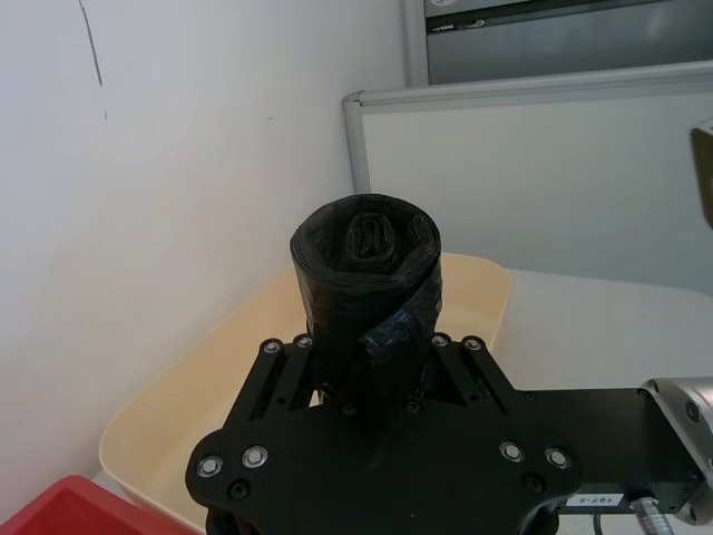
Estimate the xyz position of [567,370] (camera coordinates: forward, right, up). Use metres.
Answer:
(0.470, 0.229, -0.110)

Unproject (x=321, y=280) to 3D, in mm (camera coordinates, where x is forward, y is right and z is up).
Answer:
(112, -9, -3)

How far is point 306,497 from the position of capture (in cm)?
10.0

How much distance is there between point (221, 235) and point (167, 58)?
188 mm

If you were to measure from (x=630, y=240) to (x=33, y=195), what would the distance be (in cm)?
67.2

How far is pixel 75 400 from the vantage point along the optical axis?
37.9 cm

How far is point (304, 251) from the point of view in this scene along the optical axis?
11.9 centimetres

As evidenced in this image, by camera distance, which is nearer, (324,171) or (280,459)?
(280,459)

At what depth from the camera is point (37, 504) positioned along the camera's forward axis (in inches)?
11.46

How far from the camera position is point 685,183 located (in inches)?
20.99

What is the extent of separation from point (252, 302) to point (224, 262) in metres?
0.057

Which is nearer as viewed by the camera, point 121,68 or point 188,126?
point 121,68

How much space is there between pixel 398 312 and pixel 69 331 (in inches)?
14.18

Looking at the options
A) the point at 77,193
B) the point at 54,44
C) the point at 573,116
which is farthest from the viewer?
the point at 573,116

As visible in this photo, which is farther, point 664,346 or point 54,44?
point 664,346

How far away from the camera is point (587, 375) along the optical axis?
0.463 metres

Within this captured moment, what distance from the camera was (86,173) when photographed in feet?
1.175

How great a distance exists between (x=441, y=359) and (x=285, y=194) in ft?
1.560

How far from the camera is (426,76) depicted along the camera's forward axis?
774 mm

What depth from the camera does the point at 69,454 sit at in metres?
0.379

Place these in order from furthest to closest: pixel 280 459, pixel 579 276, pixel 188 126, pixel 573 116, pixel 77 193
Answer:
pixel 579 276, pixel 573 116, pixel 188 126, pixel 77 193, pixel 280 459

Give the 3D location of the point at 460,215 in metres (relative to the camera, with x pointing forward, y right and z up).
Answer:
(0.670, 0.160, 0.081)

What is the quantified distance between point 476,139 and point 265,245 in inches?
12.64
